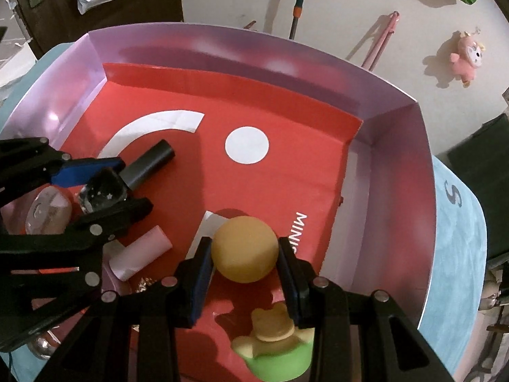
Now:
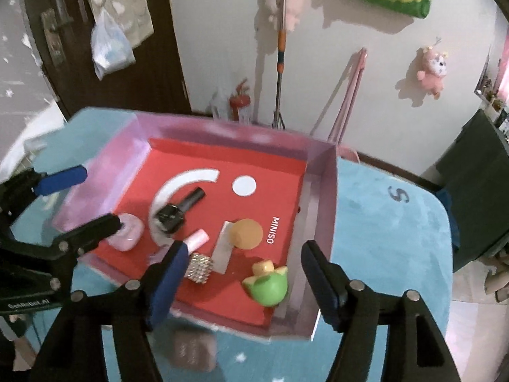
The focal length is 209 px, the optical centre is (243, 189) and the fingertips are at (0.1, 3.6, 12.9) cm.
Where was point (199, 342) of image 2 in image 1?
out of view
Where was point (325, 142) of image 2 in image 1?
[399, 91]
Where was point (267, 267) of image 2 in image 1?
[282, 323]
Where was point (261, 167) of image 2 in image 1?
[278, 116]
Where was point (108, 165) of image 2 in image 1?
[40, 104]
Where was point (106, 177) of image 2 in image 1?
[35, 123]
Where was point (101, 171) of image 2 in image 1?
[28, 114]
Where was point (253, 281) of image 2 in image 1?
[256, 352]
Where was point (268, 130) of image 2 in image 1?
[295, 54]
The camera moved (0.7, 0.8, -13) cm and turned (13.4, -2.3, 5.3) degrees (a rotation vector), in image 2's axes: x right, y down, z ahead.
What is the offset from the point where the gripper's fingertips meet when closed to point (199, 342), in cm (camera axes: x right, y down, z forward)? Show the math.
Match in image 1: out of view, so can't triangulate
Estimated depth: about 16.5 cm
Right of the camera: about -4.5 cm
Down from the camera: about 15.3 cm
From the fingertips = (right, down, depth) - fingertips = (-4.5, 15.3, 16.5) - (0.1, 3.6, 12.9) = (-4.6, 11.7, 3.6) cm
Would the fingertips close on that exact spot? no
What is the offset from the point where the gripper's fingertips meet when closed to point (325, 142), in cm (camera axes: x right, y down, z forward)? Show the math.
Match in image 1: (399, 91)
Lens distortion: too large to triangulate
Estimated depth: about 24.2 cm
Right of the camera: about 10.2 cm
Down from the camera: about -5.8 cm
From the fingertips = (right, down, depth) - fingertips = (10.2, -5.8, 24.2) - (0.1, 3.6, 12.9) = (10.1, -9.4, 11.3) cm
Would the fingertips close on that exact spot? no
